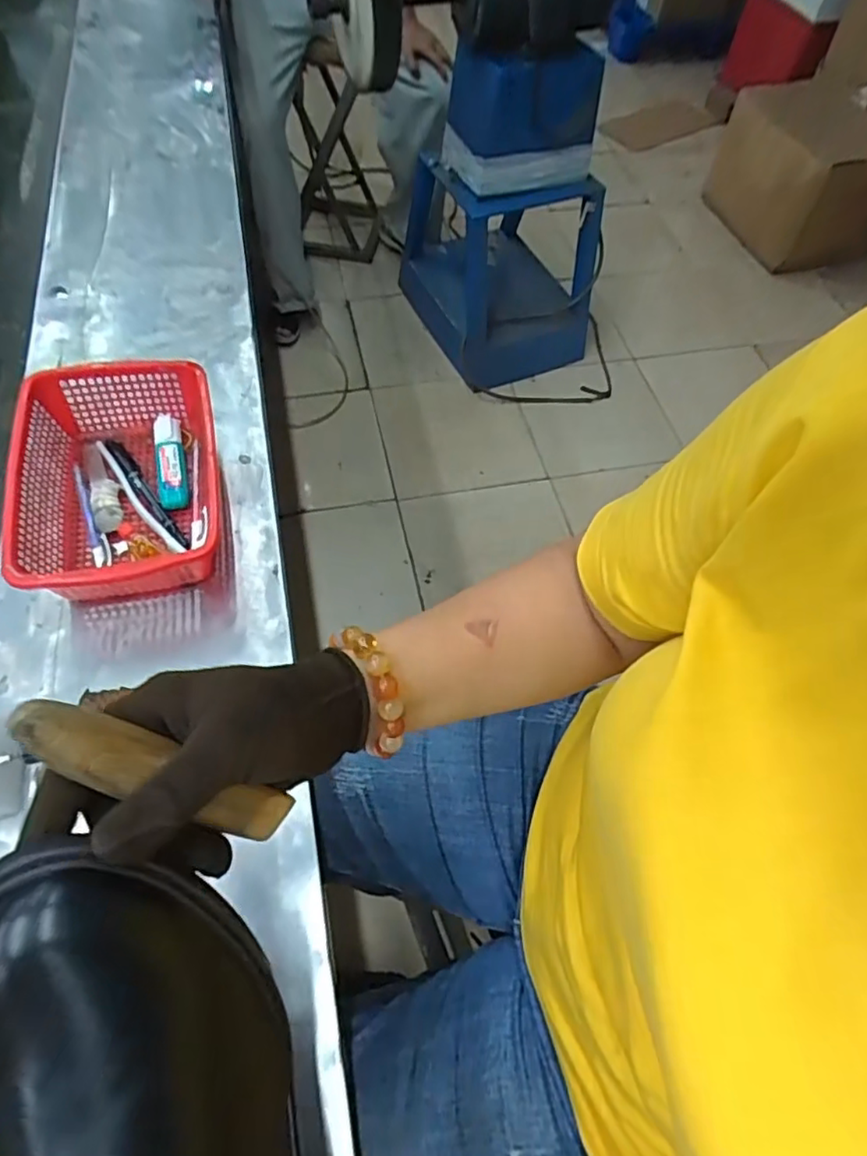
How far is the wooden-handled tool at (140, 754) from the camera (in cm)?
25.1
